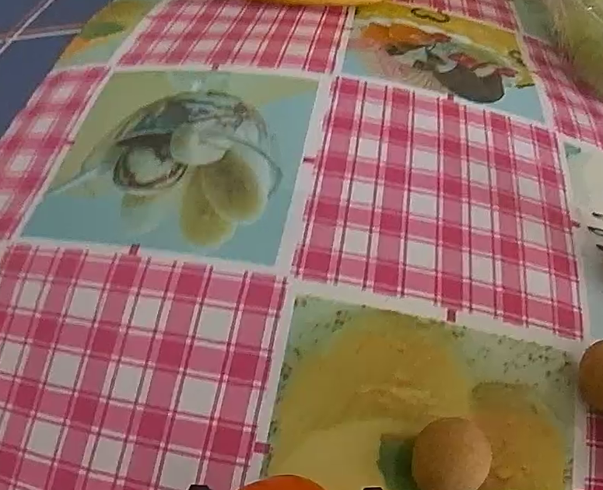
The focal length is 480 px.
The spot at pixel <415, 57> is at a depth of 26 centimetres.
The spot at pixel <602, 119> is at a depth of 25 centimetres.
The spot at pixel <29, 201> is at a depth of 20 centimetres.
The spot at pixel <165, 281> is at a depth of 17 centimetres.
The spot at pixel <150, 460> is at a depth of 14 centimetres.
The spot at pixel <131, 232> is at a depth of 19 centimetres.
